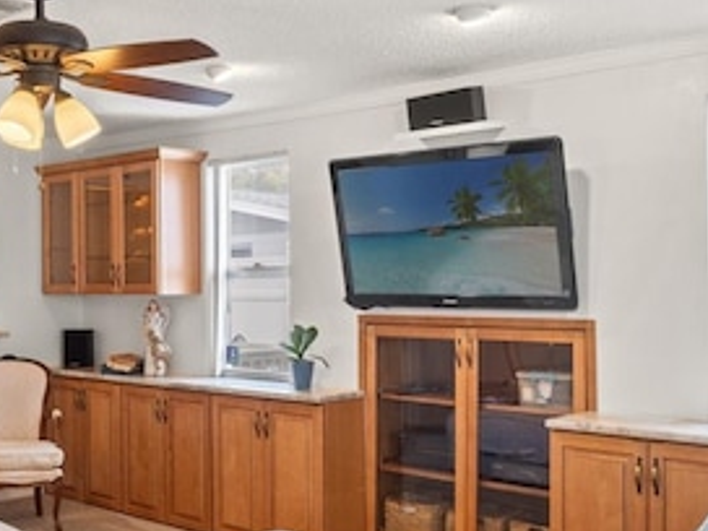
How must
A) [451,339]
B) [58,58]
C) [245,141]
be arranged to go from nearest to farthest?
[58,58] < [451,339] < [245,141]

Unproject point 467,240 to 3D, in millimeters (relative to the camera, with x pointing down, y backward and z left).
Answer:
(-114, -4474, -508)

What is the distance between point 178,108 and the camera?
508 cm

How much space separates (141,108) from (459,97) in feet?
5.68

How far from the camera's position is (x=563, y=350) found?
14.4ft

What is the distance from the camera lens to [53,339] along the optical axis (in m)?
6.19

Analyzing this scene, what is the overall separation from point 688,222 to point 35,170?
13.3ft

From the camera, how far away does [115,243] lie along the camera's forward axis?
5.61 meters

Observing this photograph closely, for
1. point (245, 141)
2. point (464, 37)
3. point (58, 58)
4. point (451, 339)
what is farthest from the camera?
point (245, 141)

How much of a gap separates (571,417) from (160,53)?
235 cm

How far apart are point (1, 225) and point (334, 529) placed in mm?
2974

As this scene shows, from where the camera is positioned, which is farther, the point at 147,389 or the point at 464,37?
the point at 147,389

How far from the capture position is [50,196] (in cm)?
606

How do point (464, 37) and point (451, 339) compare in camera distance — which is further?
point (451, 339)

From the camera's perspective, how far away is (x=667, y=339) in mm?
4148

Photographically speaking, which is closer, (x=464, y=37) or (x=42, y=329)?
(x=464, y=37)

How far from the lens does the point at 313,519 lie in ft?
15.1

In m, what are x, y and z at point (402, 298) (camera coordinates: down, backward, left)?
(0.16, -4.71, -0.22)

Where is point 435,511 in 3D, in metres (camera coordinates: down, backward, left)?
(1.20, -4.64, -0.38)

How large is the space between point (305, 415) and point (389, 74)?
67.2 inches

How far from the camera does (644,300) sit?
4.22 m

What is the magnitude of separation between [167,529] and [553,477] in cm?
230

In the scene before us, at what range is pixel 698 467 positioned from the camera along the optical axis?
355 centimetres
